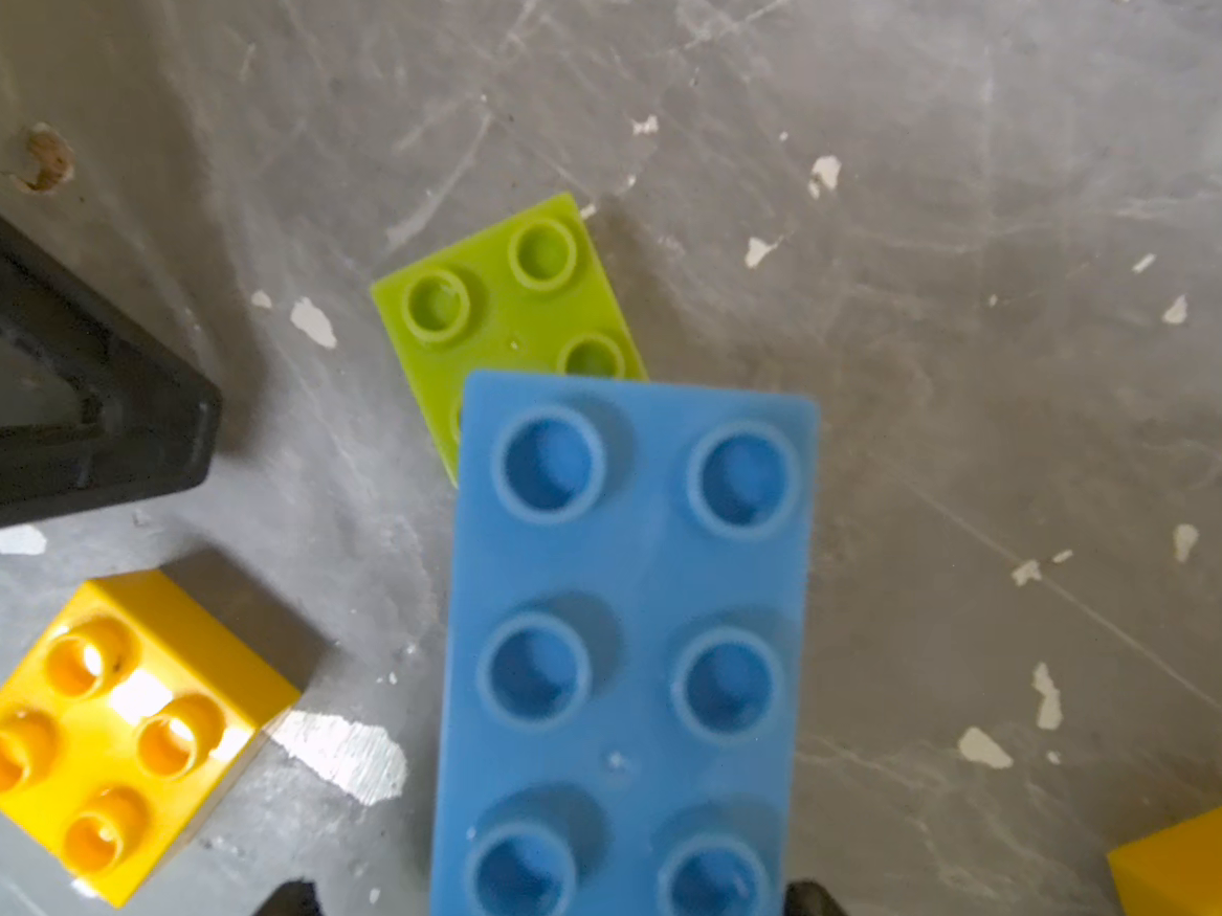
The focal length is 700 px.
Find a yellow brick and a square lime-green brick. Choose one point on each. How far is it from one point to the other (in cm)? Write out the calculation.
Yellow brick: pixel (120, 727), depth ≈ 10.0 cm
Square lime-green brick: pixel (505, 303), depth ≈ 9.9 cm
Difference across the image ≈ 7.8 cm
Depth difference = 10.0 - 9.9 = 0.1 cm
Total distance = √(difference across the image² + depth difference²) = √(7.8² + 0.1²) = 7.8 cm
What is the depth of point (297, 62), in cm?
11.8
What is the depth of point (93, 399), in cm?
9.7
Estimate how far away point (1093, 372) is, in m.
0.124
